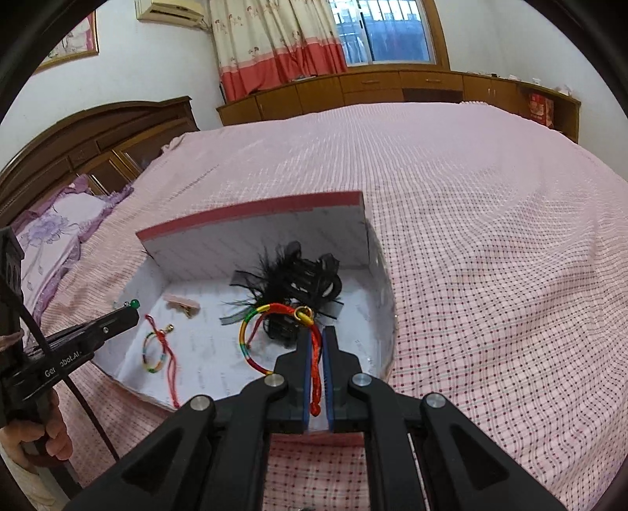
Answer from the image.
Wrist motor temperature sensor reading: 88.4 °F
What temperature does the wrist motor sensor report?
The wrist motor sensor reports a temperature of 88.4 °F.
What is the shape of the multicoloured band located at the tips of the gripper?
The multicoloured band is shaped like a ring.
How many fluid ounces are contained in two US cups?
Two US cups contain 16 US fluid ounces.
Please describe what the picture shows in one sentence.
The picture shows a black gripper reaching into an open white box of small accessories placed on a bed with a pink checked cover, with a second gripper device and a hand visible on the left.
Quick check: how far is the spot @ column 298, row 279 from the clip @ column 181, row 304?
156mm
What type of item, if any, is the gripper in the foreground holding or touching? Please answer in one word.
Bracelet
Tell me how far into the scene the spot @ column 298, row 279 sits, measured from the camera.
167mm
is the clip @ column 181, row 304 further away than 100mm from cam
Yes or no?
yes
Say which is nearer to the lens: the surface at column 195, row 160 or the surface at column 498, row 183.
the surface at column 498, row 183
